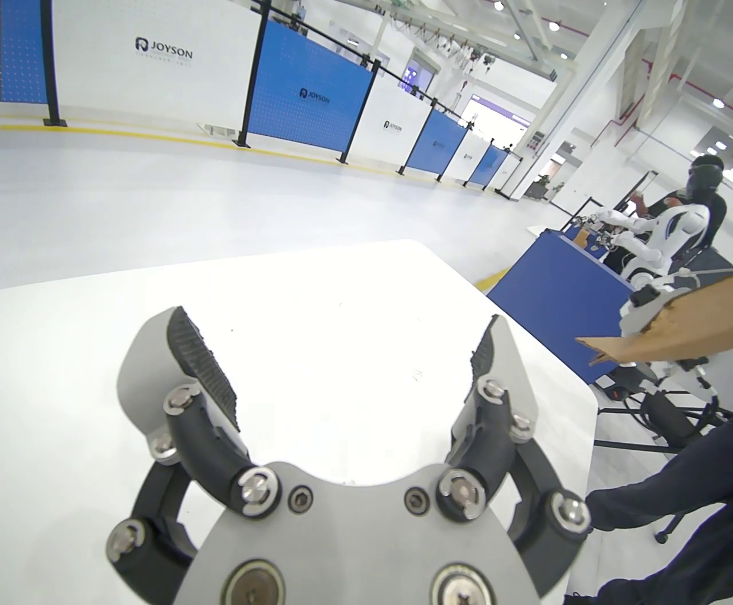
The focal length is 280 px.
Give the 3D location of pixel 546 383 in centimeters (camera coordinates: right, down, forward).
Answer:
(38.2, 15.1, 53.7)

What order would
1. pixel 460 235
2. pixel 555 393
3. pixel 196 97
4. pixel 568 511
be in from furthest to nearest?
1. pixel 460 235
2. pixel 196 97
3. pixel 555 393
4. pixel 568 511

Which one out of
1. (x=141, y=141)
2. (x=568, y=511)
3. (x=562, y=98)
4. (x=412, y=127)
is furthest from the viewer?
(x=562, y=98)

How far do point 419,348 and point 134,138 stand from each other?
257.1cm

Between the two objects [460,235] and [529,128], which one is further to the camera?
[529,128]

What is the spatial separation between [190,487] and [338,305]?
0.30 meters

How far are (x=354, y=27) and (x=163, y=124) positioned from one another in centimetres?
353.2

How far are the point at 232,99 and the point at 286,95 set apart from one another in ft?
1.76

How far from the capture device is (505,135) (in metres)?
5.60

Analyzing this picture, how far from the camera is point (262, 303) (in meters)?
0.39

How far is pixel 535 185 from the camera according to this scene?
6375mm

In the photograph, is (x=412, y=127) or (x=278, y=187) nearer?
(x=278, y=187)

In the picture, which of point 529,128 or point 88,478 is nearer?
point 88,478

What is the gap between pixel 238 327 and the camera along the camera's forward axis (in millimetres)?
344

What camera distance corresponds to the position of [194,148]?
2141mm

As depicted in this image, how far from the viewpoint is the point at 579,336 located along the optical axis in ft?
3.94

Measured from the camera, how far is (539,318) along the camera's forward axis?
1314 millimetres

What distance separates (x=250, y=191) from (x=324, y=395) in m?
2.09

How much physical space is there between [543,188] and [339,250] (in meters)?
7.72

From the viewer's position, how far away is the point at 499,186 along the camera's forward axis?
20.493 feet

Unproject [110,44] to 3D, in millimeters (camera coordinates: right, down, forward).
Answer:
(-1576, -1693, 1536)

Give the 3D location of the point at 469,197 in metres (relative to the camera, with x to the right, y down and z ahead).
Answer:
(2.146, -2.071, 5.105)

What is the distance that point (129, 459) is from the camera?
0.21 meters
